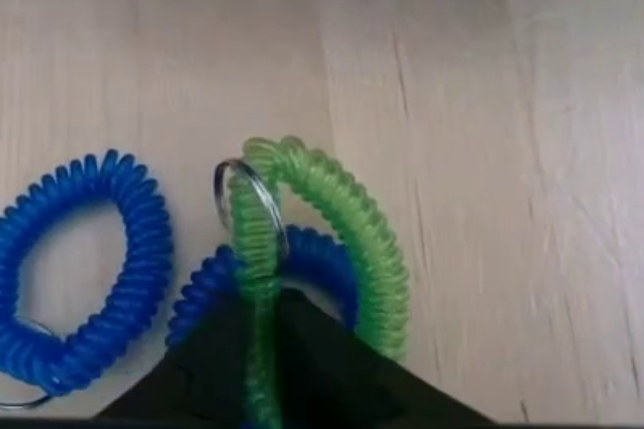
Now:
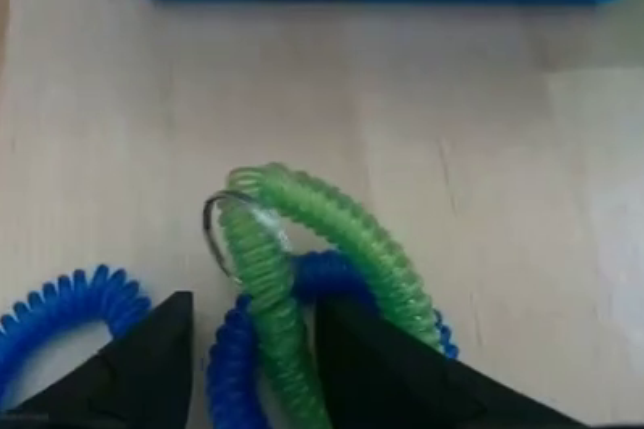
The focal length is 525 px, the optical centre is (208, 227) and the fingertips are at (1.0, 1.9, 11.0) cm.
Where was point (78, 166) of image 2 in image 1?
[47, 68]
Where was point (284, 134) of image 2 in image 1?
[247, 39]
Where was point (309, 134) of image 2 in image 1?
[271, 39]
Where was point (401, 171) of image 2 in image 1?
[358, 74]
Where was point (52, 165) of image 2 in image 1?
[22, 67]
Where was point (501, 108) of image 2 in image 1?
[459, 14]
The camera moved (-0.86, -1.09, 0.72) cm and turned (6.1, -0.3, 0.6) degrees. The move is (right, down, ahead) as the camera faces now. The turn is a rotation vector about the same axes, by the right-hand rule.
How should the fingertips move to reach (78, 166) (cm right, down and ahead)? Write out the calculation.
Same point in image 1: (47, 68)
Lens distortion: small
Without the rotation = (47, 68) rotated by (-6.1, 0.3, -0.6) degrees = (53, 129)
Parallax in y = 129 − 166 = -37 px
Pixels from centre = 129 − 227 = -98 px
Depth = (focal length × move down − pixels from centre × move ahead) ÷ parallax = (525 × (-1.09) − (-98) × 0.72) ÷ (-37) = (-572.25 − (-70.56)) ÷ (-37) = -501.69 ÷ (-37) = 13.6 cm
Right of the camera = (x − centre x) × depth ÷ focal length = (78 − 208) × 13.6 ÷ 525 = -3.4 cm
Down from the camera = (y − centre y) × depth ÷ focal length = (166 − 227) × 13.6 ÷ 525 = -1.6 cm
Offset = (right, down, depth) − fingertips = (-3.4, -1.6, 13.6) − (1.0, 1.9, 11.0) = (-4.4, -3.5, 2.6) cm
Would the fingertips close on that exact spot? no
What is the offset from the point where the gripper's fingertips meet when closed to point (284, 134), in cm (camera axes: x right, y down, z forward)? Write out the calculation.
Same point in image 1: (247, 39)
Lens distortion: small
Without the rotation = (247, 39) rotated by (-6.1, 0.3, -0.6) degrees = (247, 100)
Parallax in x = 247 − 284 = -37 px
Pixels from centre = 247 − 208 = 39 px
Depth = (focal length × move right − pixels from centre × move ahead) ÷ parallax = (525 × (-0.86) − 39 × 0.72) ÷ (-37) = (-451.5 − 28.08) ÷ (-37) = -479.58 ÷ (-37) = 13.0 cm
Right of the camera = (x − centre x) × depth ÷ focal length = (284 − 208) × 13.0 ÷ 525 = 1.9 cm
Down from the camera = (y − centre y) × depth ÷ focal length = (134 − 227) × 13.0 ÷ 525 = -2.3 cm
Offset = (right, down, depth) − fingertips = (1.9, -2.3, 13.0) − (1.0, 1.9, 11.0) = (0.9, -4.2, 2.0) cm
Would the fingertips close on that exact spot? no
